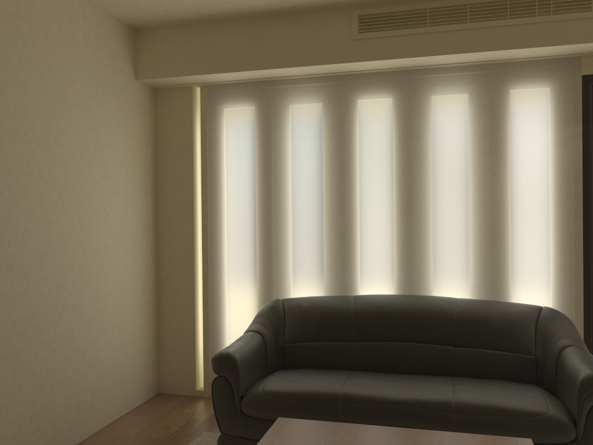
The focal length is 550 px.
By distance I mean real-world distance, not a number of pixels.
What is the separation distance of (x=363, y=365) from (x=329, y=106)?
1.96 m

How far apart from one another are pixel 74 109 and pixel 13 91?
1.77ft

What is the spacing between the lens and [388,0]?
12.6 ft

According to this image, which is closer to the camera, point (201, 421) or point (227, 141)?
point (201, 421)

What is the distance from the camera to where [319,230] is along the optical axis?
4.32 meters

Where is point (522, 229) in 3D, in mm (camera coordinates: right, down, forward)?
(1620, 47, 3946)

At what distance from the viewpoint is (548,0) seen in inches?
146

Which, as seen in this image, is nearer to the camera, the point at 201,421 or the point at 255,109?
the point at 201,421

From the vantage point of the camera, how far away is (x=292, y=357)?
393cm

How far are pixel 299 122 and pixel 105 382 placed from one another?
2.43 metres

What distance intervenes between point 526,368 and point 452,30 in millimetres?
2306

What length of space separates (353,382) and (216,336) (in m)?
1.54

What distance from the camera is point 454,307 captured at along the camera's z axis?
12.3 ft

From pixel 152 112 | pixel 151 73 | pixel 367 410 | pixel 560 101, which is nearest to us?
pixel 367 410

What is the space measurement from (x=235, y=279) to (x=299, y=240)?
0.64m

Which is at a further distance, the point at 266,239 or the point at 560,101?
the point at 266,239

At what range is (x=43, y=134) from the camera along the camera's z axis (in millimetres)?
3380

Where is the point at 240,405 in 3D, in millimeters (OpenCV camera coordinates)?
(-344, 1134, 3417)

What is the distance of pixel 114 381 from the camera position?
409cm

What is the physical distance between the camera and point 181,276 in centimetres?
465

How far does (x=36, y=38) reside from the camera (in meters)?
3.33

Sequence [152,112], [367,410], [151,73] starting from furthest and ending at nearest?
[152,112]
[151,73]
[367,410]

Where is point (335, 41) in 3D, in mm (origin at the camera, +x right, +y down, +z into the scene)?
(282, -1309, 3992)
